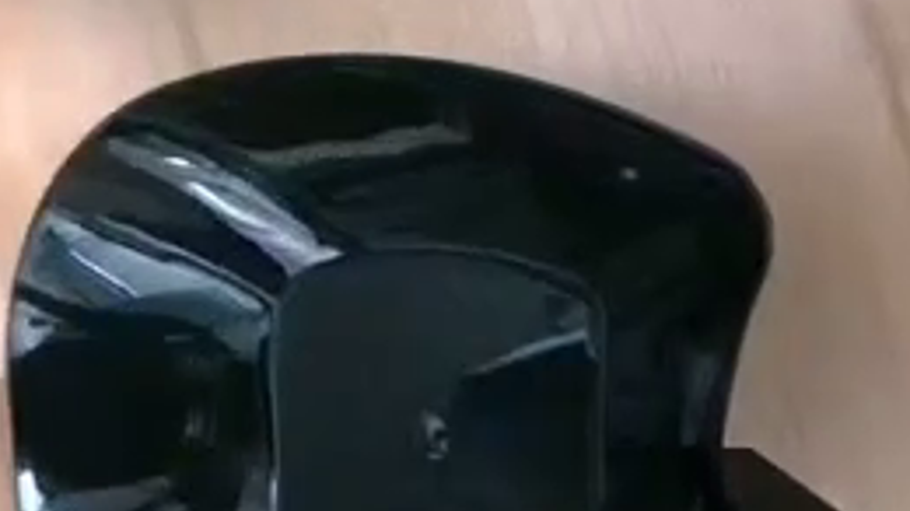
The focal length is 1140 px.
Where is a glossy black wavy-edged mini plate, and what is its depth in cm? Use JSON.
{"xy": [393, 271], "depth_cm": 10.9}
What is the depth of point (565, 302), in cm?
10.7
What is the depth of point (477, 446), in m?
0.11
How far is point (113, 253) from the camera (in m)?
0.12
